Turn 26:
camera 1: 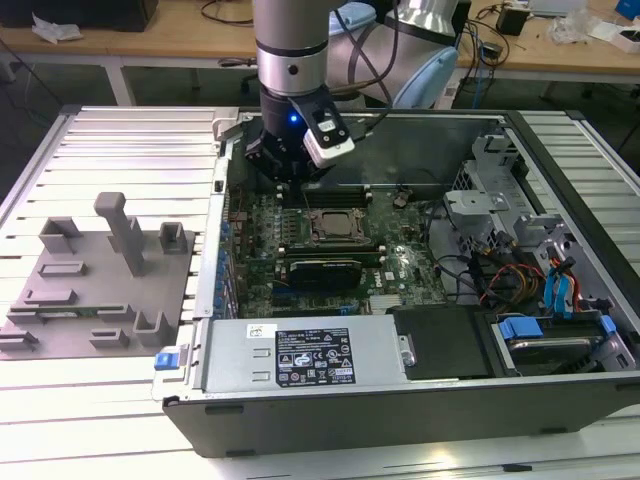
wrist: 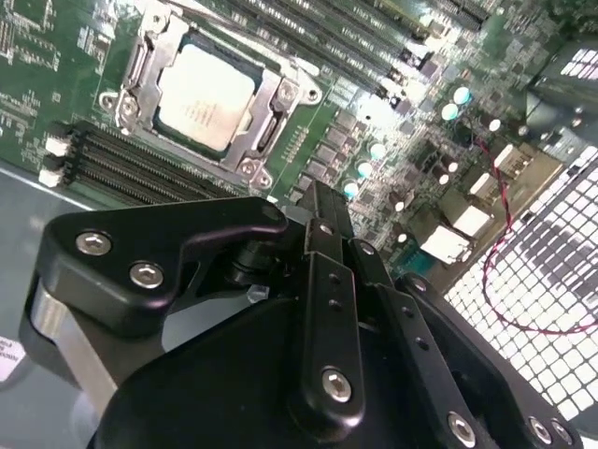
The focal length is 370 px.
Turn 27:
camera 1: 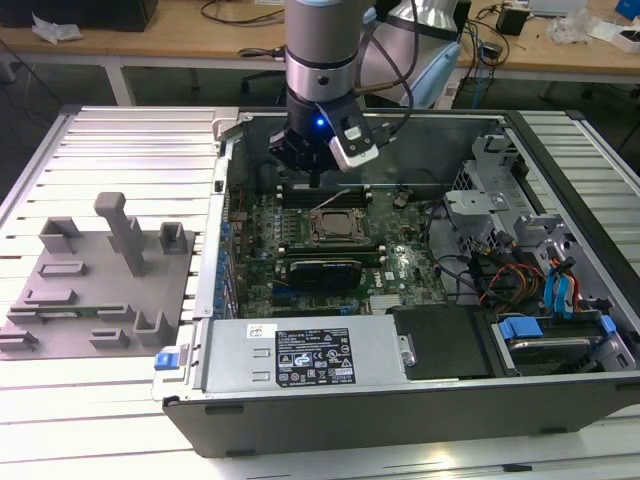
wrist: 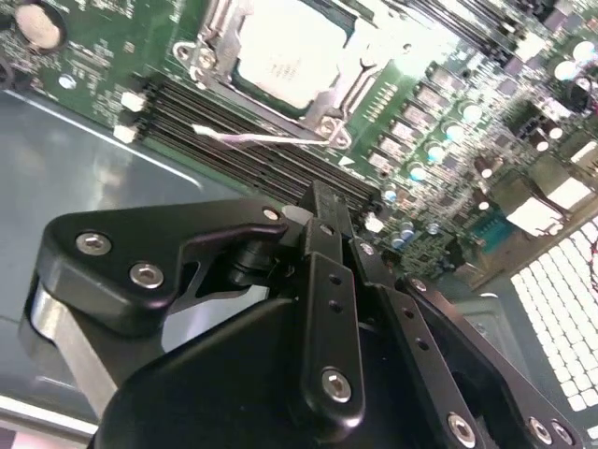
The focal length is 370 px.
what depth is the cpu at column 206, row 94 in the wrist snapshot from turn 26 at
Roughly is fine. 19 centimeters
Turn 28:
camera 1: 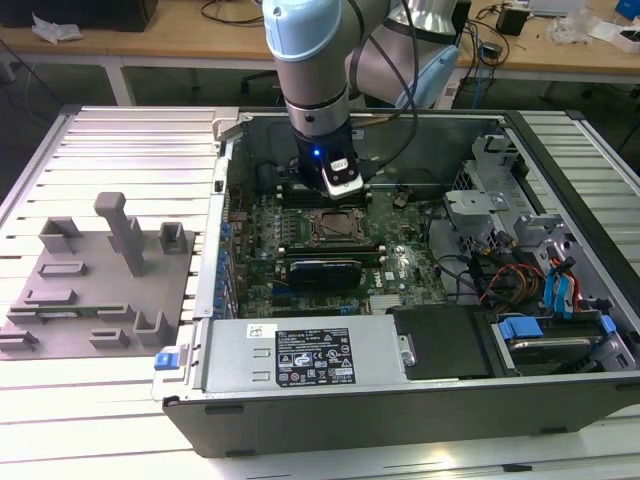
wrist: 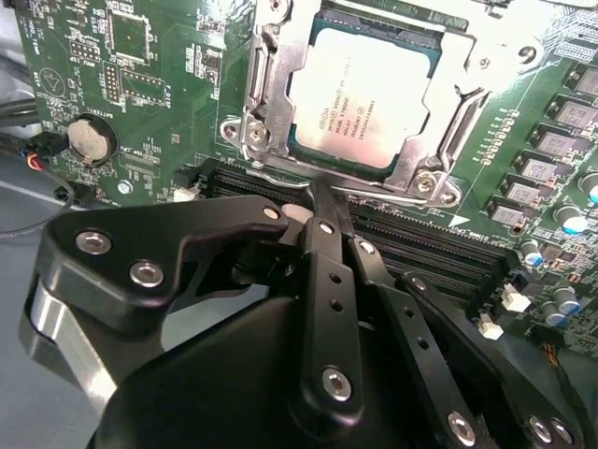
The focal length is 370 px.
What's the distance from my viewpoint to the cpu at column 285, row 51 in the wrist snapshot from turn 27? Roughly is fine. 17 centimeters
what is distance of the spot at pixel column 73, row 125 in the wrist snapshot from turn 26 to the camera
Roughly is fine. 20 centimeters
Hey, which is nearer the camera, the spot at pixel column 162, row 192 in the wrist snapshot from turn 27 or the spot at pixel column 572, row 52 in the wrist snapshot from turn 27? The spot at pixel column 572, row 52 in the wrist snapshot from turn 27
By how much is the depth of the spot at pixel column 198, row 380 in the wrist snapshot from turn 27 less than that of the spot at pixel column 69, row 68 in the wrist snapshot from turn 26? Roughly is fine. 13 centimeters
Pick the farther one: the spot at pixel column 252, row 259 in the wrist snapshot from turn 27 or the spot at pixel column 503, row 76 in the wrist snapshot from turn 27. The spot at pixel column 503, row 76 in the wrist snapshot from turn 27
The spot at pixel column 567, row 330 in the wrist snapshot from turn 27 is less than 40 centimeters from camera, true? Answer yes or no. Yes
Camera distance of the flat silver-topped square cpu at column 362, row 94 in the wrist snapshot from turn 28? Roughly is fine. 13 centimeters
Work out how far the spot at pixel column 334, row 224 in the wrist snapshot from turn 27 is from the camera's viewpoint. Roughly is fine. 13 centimeters
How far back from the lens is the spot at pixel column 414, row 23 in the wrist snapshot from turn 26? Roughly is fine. 18 centimeters
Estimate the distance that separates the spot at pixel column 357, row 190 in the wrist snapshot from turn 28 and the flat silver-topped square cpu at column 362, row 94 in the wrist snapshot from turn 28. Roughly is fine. 4 centimeters
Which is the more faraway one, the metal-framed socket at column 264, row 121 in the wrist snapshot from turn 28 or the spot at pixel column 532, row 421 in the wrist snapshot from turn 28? The metal-framed socket at column 264, row 121 in the wrist snapshot from turn 28
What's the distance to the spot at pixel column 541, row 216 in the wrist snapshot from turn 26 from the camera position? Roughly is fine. 24 centimeters
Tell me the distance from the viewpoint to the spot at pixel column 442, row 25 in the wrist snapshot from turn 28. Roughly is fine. 12 centimeters
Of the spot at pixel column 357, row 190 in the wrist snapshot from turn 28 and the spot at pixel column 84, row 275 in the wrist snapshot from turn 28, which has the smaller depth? The spot at pixel column 84, row 275 in the wrist snapshot from turn 28
